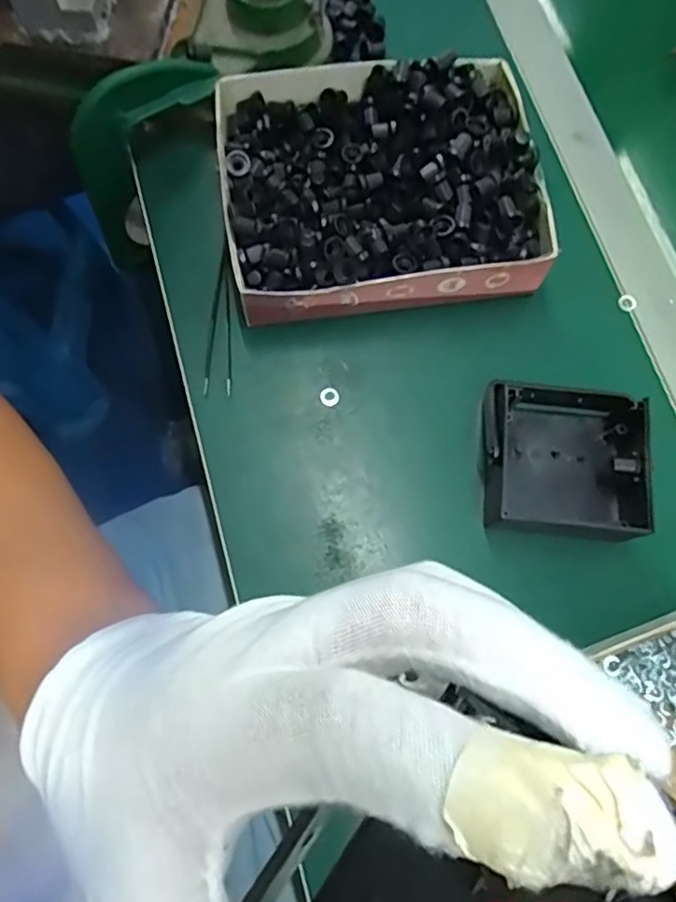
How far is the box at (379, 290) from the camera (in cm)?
40.7
